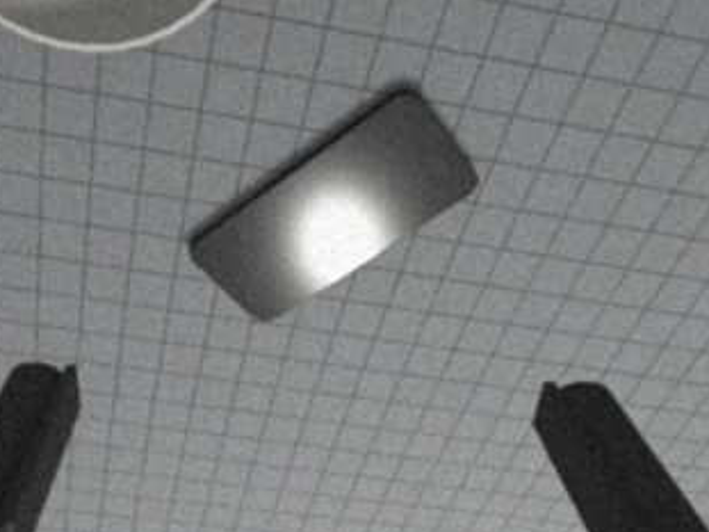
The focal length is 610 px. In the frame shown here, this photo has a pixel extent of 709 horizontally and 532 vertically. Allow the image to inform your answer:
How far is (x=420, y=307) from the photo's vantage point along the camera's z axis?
0.409 metres

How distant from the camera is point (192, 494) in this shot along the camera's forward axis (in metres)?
0.487

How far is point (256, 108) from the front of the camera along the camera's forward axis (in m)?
0.311

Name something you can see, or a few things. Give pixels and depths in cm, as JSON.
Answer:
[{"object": "phone", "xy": [336, 208], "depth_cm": 34.6}]

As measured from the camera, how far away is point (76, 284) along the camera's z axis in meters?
0.356

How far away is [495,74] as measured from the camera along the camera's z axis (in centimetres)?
32.4
